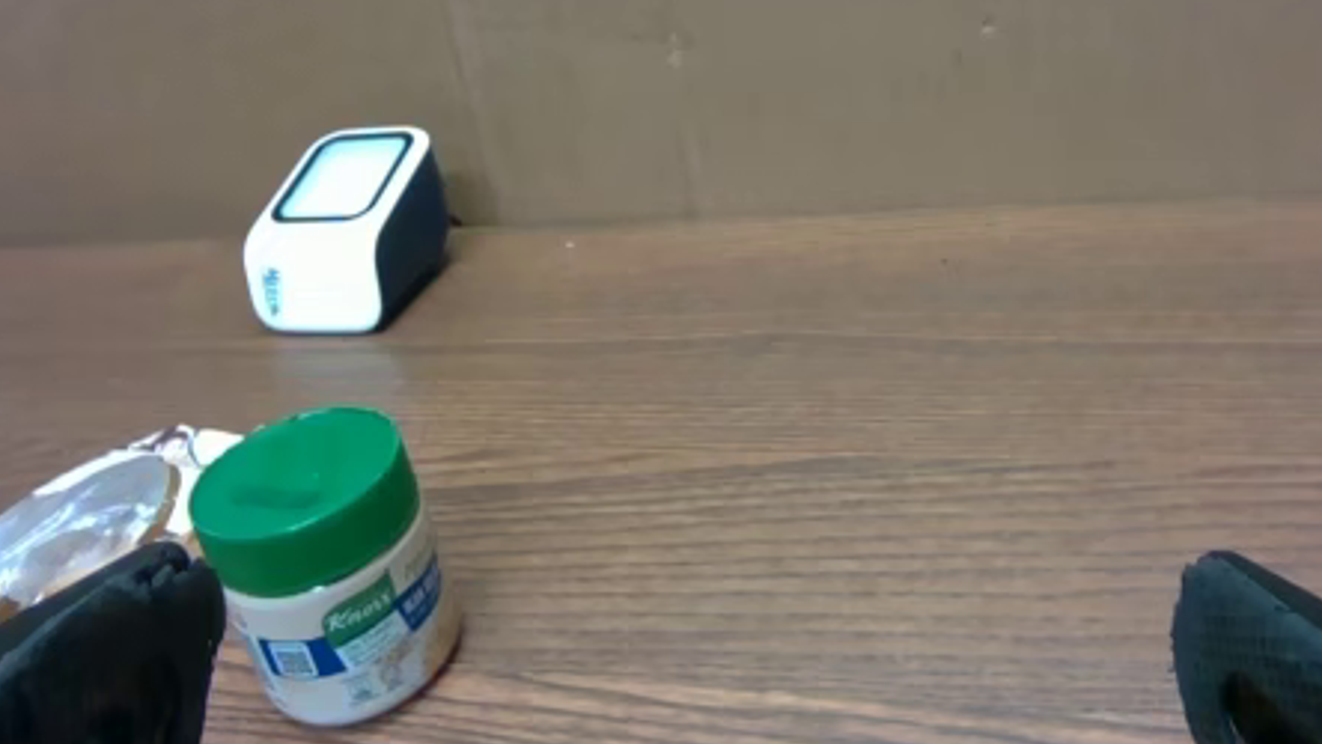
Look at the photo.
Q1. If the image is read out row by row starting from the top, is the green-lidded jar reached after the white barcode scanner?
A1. Yes.

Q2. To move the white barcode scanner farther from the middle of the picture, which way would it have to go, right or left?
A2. Left.

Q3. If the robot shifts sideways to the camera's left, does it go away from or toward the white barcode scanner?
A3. Toward.

